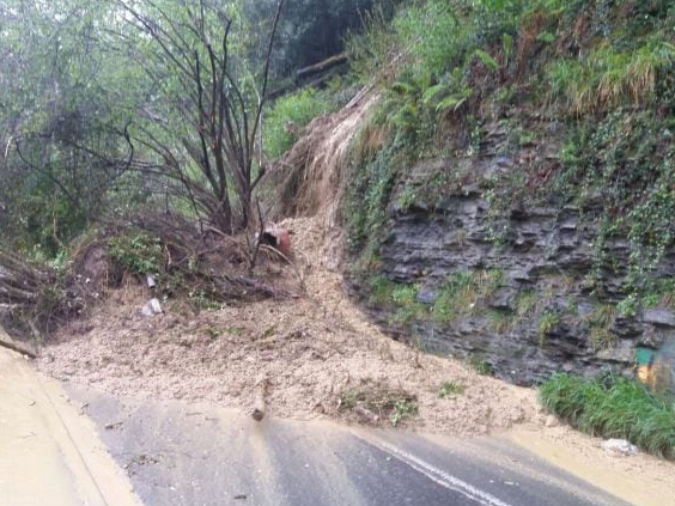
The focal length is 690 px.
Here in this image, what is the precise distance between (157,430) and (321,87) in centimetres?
1343

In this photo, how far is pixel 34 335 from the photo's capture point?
370 inches

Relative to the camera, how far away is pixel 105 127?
39.1 ft

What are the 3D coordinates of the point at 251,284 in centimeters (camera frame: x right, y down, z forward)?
(-132, 48, 1065)

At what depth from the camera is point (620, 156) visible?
23.4ft

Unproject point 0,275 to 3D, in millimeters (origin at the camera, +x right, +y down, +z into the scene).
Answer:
(-5090, 344, 10194)

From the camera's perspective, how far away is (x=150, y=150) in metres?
13.2

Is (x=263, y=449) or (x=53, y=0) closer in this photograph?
(x=263, y=449)

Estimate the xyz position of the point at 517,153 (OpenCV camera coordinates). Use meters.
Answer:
(2.13, -1.18, 8.41)

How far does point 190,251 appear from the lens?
1092 centimetres

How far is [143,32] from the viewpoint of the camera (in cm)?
1126

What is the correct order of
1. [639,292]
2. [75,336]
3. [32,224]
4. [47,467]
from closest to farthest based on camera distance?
[47,467]
[639,292]
[75,336]
[32,224]

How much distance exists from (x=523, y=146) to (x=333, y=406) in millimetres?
3882

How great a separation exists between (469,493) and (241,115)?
1032cm

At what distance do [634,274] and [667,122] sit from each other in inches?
59.0

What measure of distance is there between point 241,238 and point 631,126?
689 cm

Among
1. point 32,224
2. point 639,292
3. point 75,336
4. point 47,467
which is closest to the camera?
point 47,467

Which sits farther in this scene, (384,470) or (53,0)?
(53,0)

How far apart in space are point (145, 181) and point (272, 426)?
7815 millimetres

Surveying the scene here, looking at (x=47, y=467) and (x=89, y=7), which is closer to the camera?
(x=47, y=467)

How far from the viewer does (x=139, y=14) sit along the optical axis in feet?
35.4

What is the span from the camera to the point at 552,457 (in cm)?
601

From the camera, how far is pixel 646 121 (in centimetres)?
701
